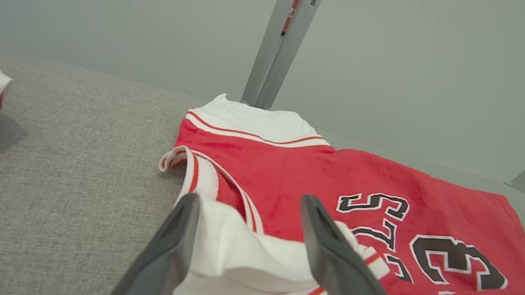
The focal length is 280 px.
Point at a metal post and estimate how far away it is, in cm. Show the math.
Pixel: (280, 45)
Edges: (263, 39), (296, 54)
Size in pixels = √((296 − 263)² + (54 − 39)²) = 36 px
Real size ≈ 7.6 cm
Depth = focal length × real size ÷ size in pixels = 280 × 7.6 ÷ 36 = 59.1 cm
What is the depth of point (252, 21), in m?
0.520
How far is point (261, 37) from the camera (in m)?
0.542
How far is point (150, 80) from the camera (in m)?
0.577
